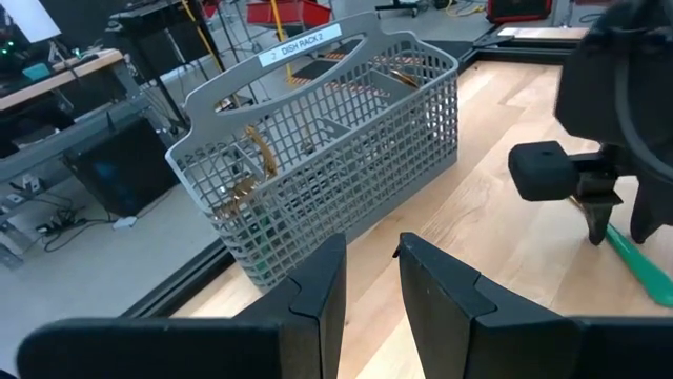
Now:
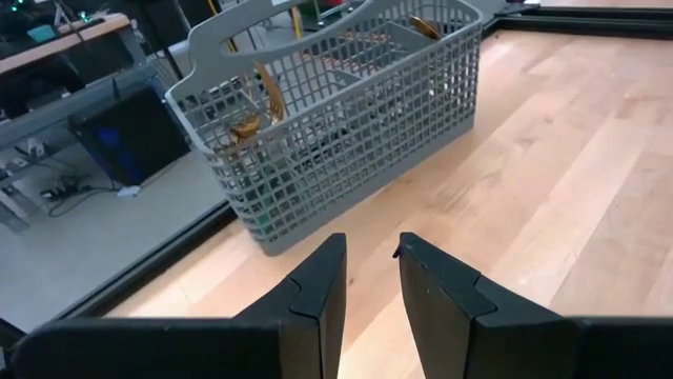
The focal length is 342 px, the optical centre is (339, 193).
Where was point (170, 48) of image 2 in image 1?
[162, 77]
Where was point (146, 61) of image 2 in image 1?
[139, 93]
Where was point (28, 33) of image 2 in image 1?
[23, 72]
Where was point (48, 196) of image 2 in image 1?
[44, 230]
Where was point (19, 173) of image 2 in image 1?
[15, 209]
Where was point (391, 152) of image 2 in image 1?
[380, 192]
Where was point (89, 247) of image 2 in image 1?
[87, 281]
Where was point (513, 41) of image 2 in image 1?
[491, 72]
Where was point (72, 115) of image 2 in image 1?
[66, 149]
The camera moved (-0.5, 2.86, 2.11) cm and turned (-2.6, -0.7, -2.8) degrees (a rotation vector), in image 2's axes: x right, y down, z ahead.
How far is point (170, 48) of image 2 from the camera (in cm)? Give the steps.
In image 1: (162, 77)
Lens distortion: small
With the camera's turn undone = (162, 77) rotated by (2.6, 0.7, 2.8) degrees = (171, 52)
Shift in y = 52 − 48 = 4 px, too small to triangulate
Depth by eye ≈ 260.1 cm
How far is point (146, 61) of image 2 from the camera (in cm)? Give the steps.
In image 1: (139, 93)
Lens distortion: small
With the camera's turn undone = (139, 93) rotated by (2.6, 0.7, 2.8) degrees = (147, 67)
Shift in y = 67 − 61 = 6 px, too small to triangulate
Depth by eye ≈ 215.0 cm
